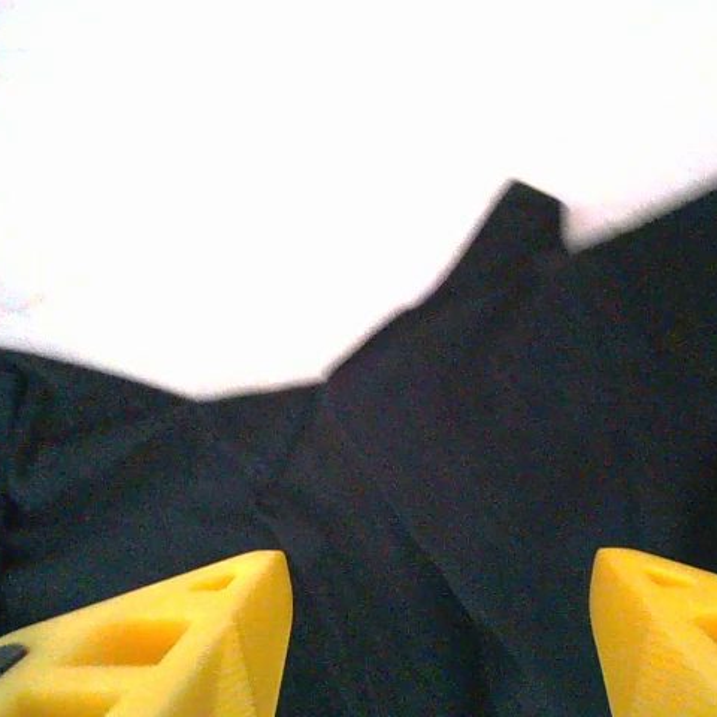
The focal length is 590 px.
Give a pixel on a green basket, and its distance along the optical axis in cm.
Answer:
no green basket visible
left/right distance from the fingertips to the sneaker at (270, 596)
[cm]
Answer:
sneaker not found
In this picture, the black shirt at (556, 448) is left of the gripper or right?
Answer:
right
